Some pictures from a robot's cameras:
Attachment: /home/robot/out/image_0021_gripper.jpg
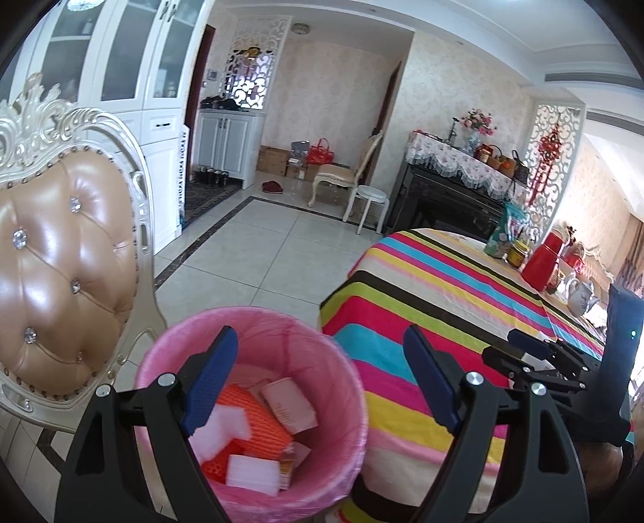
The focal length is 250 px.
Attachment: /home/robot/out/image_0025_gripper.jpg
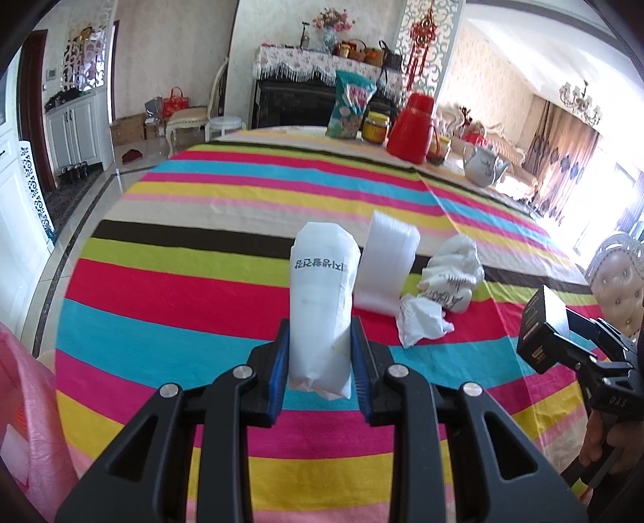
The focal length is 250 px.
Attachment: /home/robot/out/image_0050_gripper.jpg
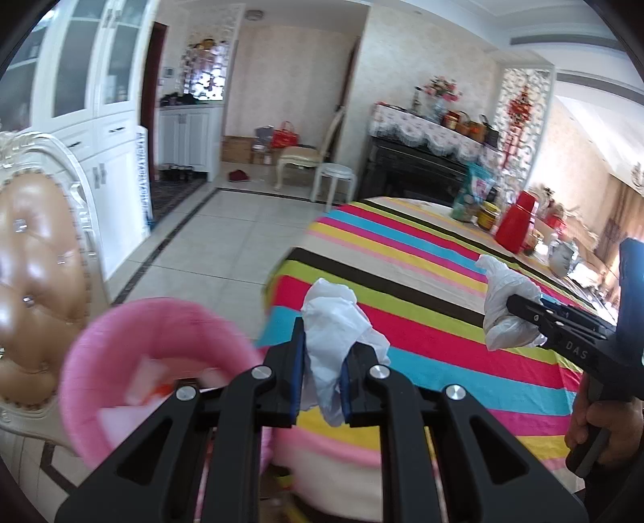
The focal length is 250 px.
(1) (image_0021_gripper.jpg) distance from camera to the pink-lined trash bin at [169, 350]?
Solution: 22.8 cm
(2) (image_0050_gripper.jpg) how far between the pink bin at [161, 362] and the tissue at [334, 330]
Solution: 33.5 cm
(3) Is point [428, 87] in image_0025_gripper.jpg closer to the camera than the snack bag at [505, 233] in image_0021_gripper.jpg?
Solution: No
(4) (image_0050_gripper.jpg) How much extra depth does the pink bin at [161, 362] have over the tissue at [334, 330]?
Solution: 19.2 cm
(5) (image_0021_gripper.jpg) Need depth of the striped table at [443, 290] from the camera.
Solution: 54.0 cm
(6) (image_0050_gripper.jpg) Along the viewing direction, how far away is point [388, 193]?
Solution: 257.1 cm
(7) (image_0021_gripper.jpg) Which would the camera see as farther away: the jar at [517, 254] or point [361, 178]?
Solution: Point [361, 178]
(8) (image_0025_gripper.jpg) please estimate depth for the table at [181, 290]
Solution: 23.7 cm
